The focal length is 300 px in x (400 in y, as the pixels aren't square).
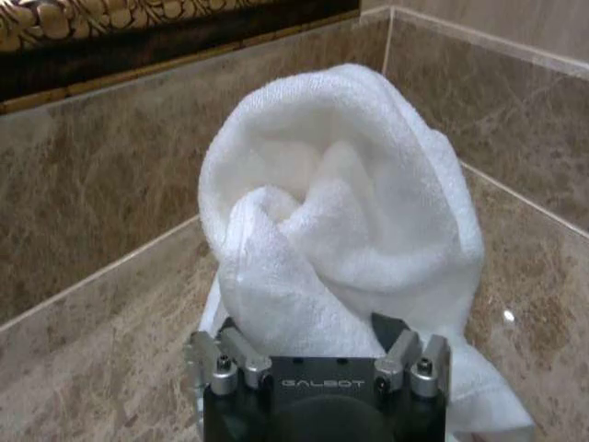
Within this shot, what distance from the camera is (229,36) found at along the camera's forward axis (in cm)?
26.9

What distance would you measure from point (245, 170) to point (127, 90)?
131 mm

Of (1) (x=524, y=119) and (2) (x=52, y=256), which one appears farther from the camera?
(1) (x=524, y=119)

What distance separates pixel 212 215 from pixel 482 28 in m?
0.36

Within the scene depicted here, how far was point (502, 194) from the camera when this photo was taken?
362 mm

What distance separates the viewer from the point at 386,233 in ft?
0.58

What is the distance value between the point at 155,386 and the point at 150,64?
18.5 cm

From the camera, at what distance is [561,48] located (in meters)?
0.30

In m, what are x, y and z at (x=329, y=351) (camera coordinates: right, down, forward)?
(0.017, 0.051, 0.158)

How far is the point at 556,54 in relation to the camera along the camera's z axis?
1.011 feet

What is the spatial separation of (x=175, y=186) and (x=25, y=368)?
5.90 inches

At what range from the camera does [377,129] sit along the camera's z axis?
155mm

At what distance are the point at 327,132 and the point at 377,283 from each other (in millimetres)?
72

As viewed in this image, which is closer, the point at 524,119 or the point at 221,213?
the point at 221,213

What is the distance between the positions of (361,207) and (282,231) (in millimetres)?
46

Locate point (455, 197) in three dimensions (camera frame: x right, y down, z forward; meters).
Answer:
(0.095, -0.012, 0.180)

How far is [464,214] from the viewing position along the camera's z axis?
0.18 meters

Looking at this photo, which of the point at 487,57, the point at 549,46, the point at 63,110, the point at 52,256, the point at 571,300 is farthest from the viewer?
the point at 487,57

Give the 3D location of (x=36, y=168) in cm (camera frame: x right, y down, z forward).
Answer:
(-18.5, -3.0, 20.9)

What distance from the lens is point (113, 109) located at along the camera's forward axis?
0.23 m

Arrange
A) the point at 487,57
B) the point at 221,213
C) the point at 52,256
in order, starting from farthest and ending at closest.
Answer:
the point at 487,57, the point at 52,256, the point at 221,213

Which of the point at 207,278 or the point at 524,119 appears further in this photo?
the point at 524,119

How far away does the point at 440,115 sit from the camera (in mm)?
401
